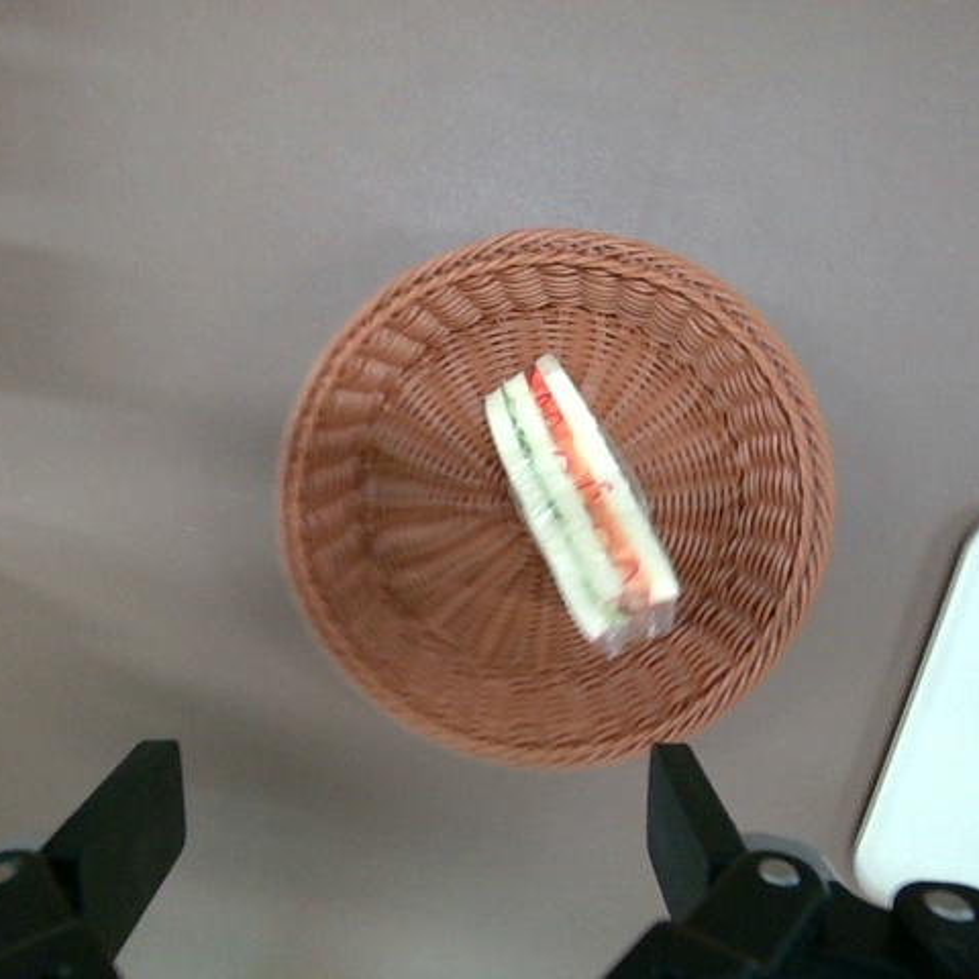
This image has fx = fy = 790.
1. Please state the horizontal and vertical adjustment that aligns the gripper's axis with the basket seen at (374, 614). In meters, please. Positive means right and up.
[-0.049, -0.066]
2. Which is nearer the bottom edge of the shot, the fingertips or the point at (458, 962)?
the point at (458, 962)
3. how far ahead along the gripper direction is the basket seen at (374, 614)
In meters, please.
0.300
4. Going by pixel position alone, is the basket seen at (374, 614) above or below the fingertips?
above
